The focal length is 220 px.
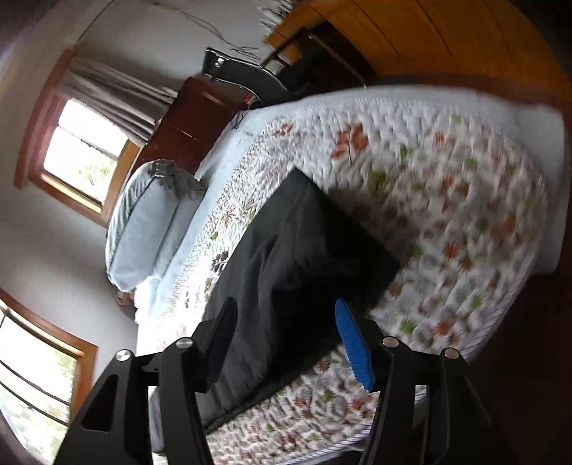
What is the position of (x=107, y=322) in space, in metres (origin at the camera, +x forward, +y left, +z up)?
(1.575, 1.818, -0.801)

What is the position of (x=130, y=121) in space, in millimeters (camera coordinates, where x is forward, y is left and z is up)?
(1359, 1382, 1088)

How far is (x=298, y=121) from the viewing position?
48.2cm

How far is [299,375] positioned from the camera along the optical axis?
0.671 feet

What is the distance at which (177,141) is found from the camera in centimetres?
166.6

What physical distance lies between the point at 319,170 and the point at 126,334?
239.3 centimetres

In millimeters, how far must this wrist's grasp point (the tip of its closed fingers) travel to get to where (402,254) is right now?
108

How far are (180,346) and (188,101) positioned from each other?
83.82 inches

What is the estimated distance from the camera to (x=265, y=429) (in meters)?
0.200

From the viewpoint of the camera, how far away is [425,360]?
64mm

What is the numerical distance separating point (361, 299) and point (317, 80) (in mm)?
1327

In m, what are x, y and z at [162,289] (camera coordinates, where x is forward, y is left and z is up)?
(1.085, 0.701, -0.259)

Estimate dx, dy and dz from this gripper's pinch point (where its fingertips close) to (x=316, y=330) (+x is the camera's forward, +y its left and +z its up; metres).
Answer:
(0.078, -0.030, -0.051)

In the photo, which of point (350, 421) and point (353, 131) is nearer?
point (350, 421)

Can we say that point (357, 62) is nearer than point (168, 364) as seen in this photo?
No

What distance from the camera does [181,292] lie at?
783 millimetres

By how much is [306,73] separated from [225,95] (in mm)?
951

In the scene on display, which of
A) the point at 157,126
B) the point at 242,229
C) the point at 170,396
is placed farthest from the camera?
the point at 157,126

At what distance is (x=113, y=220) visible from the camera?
103.3cm

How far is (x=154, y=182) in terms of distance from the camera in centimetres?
96.1

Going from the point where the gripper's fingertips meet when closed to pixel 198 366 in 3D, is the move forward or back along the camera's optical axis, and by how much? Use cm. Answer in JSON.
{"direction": "back", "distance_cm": 6.3}

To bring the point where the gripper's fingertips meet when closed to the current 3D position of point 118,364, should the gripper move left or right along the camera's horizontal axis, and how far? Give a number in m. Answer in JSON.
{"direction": "left", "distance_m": 0.061}

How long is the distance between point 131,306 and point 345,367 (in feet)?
8.632

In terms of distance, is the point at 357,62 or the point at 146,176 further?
the point at 357,62

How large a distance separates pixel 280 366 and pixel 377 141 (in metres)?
0.292

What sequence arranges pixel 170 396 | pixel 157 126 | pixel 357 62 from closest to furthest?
pixel 170 396 → pixel 357 62 → pixel 157 126

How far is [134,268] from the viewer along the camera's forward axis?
1.022m
